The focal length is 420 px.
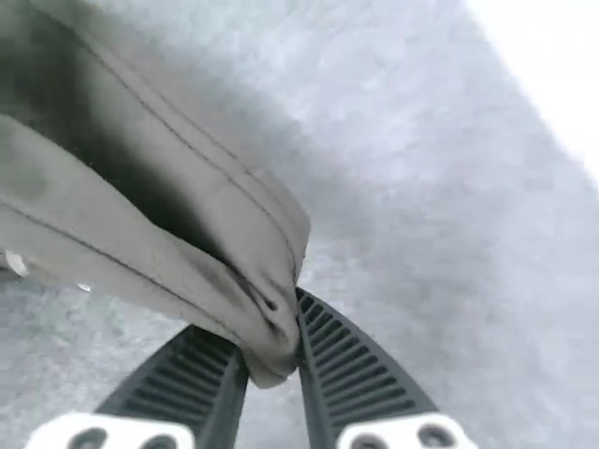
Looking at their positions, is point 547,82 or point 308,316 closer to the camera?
point 308,316

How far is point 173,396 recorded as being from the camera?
0.084 m

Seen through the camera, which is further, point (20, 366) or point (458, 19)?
point (458, 19)

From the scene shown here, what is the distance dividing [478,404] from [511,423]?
0.036 m

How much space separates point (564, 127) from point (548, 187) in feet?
0.168

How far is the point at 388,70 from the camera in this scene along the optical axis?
0.304 metres

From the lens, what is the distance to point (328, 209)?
29.5cm

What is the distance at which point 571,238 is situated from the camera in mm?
353

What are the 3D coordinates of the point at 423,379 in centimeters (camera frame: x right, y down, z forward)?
(8.6, 11.6, 31.7)

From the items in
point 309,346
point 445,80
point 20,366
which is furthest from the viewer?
point 445,80

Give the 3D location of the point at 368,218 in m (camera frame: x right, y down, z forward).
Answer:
(0.042, -0.005, 0.303)

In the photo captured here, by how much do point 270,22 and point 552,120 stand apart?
0.775 ft

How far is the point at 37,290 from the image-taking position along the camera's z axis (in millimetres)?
246

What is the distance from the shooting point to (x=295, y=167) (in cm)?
28.7

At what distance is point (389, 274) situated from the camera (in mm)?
309

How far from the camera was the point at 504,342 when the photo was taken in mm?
336

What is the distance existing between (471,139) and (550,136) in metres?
0.074
